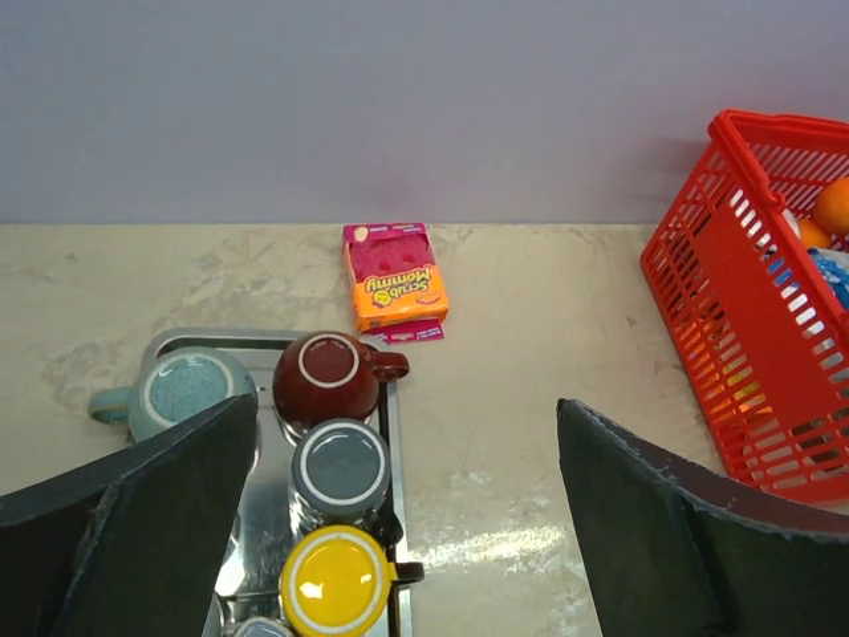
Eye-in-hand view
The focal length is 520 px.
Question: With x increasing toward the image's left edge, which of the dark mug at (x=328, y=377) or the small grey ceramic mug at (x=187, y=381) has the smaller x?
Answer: The dark mug

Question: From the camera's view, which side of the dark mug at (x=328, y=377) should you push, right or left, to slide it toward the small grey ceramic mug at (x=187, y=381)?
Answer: Right

